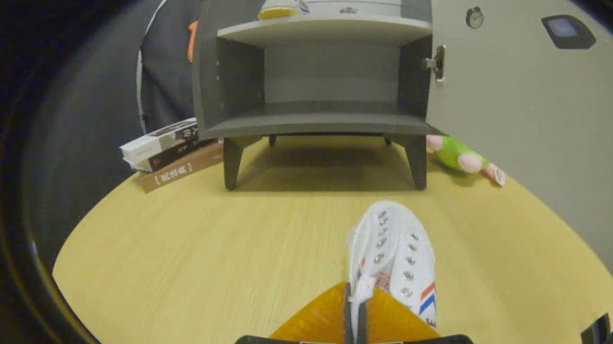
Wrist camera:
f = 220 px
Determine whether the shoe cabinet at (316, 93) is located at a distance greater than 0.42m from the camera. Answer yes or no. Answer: Yes
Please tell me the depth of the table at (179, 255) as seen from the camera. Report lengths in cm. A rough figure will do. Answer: The depth is 24cm.
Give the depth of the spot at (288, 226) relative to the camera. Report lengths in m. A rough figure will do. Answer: 0.29m or so.
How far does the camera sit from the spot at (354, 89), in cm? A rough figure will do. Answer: Approximately 53cm.
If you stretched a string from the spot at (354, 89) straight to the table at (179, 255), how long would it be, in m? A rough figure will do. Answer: Roughly 0.54m.
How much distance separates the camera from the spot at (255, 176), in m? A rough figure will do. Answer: Looks like 0.44m.
